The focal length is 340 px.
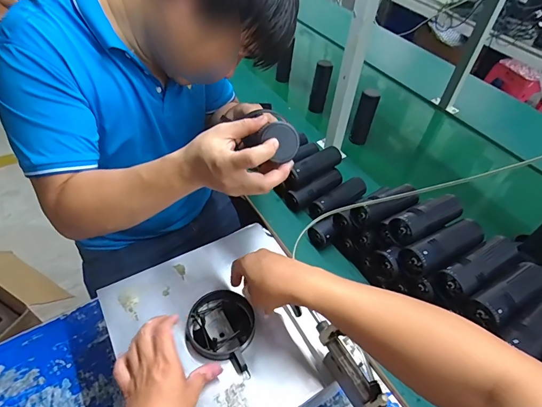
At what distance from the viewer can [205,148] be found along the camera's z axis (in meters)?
0.452

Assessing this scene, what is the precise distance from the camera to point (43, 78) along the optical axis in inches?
19.68

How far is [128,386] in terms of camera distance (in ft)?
1.404

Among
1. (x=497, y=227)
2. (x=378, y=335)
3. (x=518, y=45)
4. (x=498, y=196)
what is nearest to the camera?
(x=378, y=335)

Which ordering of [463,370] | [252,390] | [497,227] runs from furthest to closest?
1. [497,227]
2. [252,390]
3. [463,370]

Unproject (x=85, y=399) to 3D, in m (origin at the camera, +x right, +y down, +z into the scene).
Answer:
(-0.319, 0.336, 0.591)

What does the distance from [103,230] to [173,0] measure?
14.17 inches

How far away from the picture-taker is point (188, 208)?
83.4 centimetres

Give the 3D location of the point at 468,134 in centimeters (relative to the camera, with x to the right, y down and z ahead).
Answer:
(71.3, -25.0, 124.4)

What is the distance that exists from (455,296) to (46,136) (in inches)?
27.07

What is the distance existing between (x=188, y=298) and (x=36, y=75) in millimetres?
401

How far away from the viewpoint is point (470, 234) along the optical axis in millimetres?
620

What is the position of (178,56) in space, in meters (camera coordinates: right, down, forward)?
(-0.154, -0.244, 0.572)

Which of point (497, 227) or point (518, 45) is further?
point (518, 45)

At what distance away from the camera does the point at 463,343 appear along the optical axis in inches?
13.31

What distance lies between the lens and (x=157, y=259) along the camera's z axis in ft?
2.689

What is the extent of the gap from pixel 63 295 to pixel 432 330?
4.083 feet

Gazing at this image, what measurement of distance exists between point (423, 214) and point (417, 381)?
1.125 feet

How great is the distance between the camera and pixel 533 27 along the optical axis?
169.3 centimetres

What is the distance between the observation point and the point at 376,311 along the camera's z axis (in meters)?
0.378

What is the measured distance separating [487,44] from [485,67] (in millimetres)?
179

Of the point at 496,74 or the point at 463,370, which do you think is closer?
the point at 463,370

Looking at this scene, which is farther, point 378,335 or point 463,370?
point 378,335
